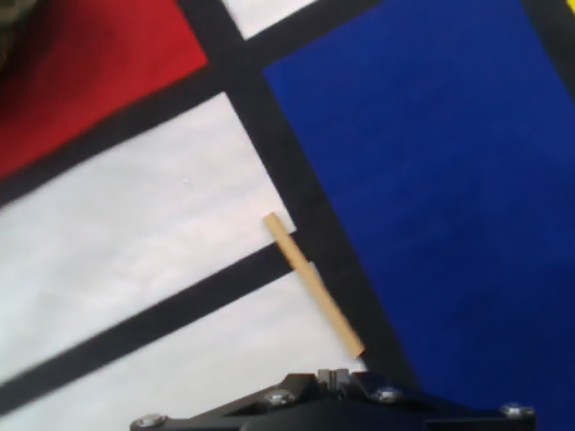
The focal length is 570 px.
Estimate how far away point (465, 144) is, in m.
0.349
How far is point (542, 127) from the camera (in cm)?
34.8
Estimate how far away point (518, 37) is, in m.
0.350
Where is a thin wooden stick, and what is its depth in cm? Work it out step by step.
Position in the image: (291, 250)
Edge pixels: (268, 216), (359, 353)
Size in the image = √((359 − 268)² + (353 − 216)²) = 164 px
Physical size ≈ 10.0 cm
Depth = focal length × physical size ÷ size in the image = 570 × 10.0 ÷ 164 = 34.8 cm
